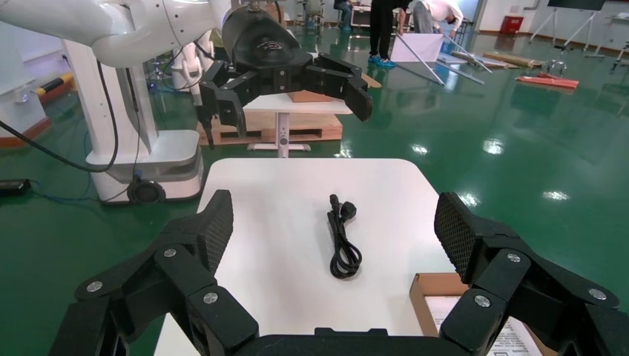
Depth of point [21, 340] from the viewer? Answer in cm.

about 118.6 centimeters

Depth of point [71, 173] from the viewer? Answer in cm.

about 212.8 centimeters

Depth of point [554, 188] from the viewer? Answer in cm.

about 215.2 centimeters

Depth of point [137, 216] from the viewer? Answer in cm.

about 177.0 centimeters

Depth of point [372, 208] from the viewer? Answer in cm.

about 71.9 centimeters

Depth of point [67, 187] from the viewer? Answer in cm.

about 199.8 centimeters

